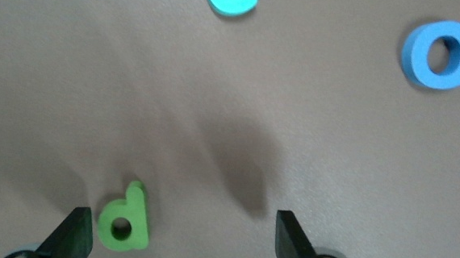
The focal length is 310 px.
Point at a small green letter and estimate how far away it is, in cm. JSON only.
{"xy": [119, 239], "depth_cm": 15.3}
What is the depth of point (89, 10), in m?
0.146
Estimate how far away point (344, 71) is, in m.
0.153
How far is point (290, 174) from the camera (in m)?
0.158
